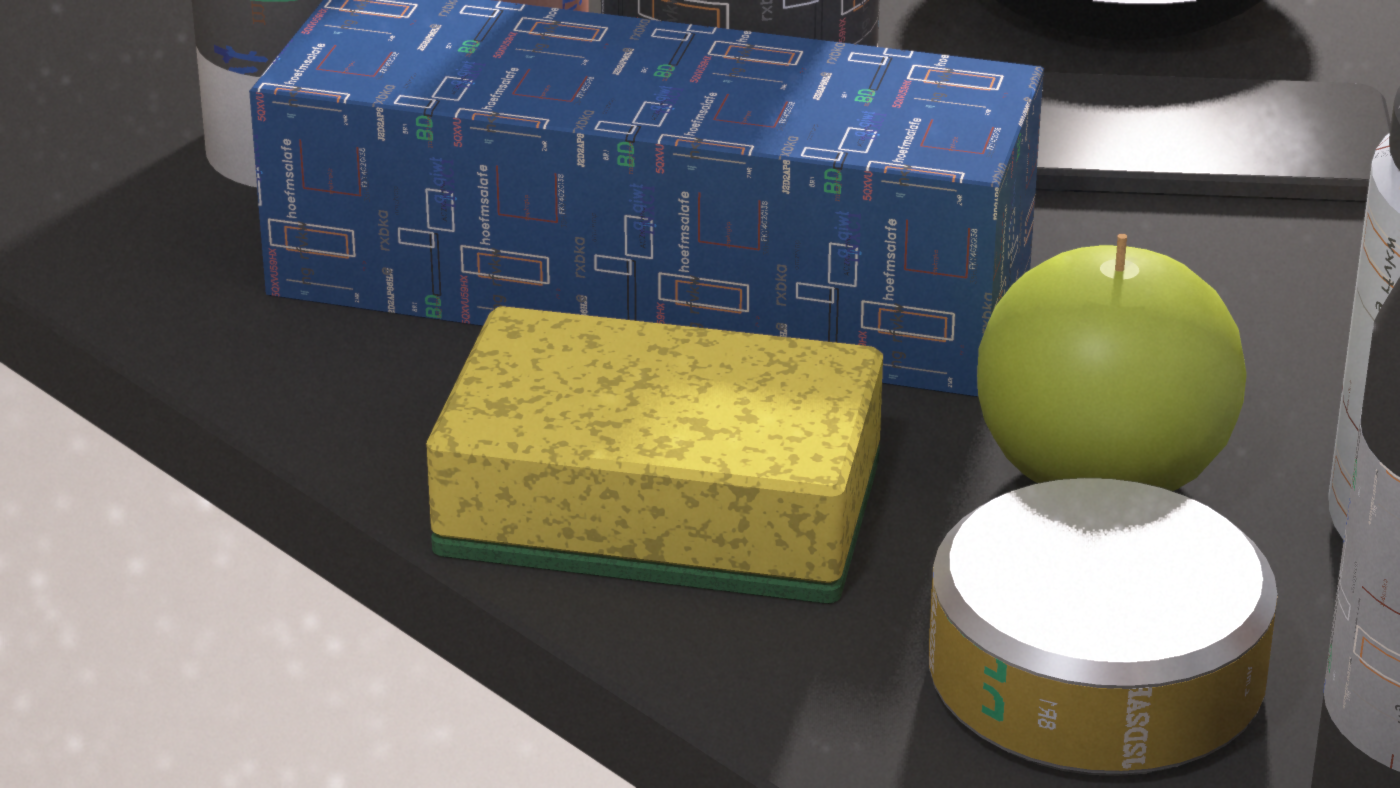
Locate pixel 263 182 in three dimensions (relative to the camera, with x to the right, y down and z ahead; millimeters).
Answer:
(-128, -62, 959)

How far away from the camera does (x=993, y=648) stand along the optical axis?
78.4 centimetres

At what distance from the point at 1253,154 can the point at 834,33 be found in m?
0.145

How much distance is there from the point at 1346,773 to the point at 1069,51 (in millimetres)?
423

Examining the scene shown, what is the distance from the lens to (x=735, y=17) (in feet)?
3.229

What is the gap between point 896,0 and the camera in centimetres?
115.0

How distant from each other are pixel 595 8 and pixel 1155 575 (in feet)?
1.354

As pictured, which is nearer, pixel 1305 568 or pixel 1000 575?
pixel 1000 575

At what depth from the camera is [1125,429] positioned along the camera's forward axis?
851 millimetres

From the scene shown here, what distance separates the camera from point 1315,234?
3.324 ft

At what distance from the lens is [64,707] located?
2069 mm

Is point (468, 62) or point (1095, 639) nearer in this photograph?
point (1095, 639)

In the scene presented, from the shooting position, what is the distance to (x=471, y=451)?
848 millimetres

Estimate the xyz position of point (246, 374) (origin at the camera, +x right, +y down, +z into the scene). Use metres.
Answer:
(-0.131, -0.006, 0.944)

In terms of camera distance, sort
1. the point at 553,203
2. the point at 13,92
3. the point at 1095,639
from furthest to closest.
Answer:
the point at 13,92, the point at 553,203, the point at 1095,639

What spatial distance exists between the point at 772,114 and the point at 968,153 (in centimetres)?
5.9

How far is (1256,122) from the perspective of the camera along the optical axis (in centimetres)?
105.7
